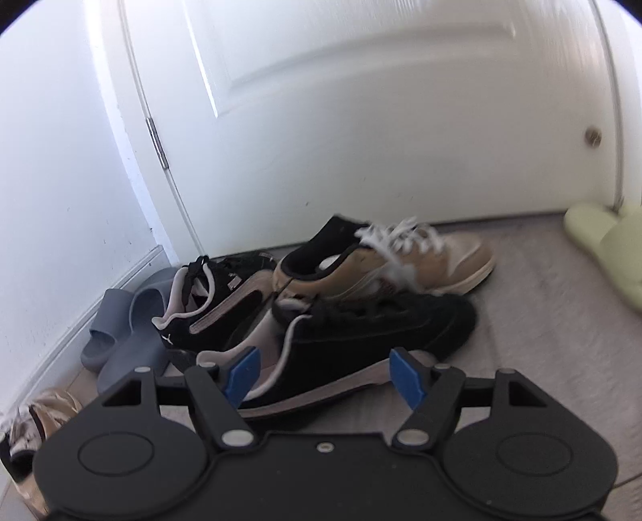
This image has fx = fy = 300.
viewer distance to the grey slides near <124, 333> = 37.2 cm.
true distance point <260, 399> to point <453, 237> = 26.1 cm.
depth reading for point <127, 84> = 38.7 cm.
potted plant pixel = Potted plant not visible.
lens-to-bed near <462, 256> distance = Not in frame.
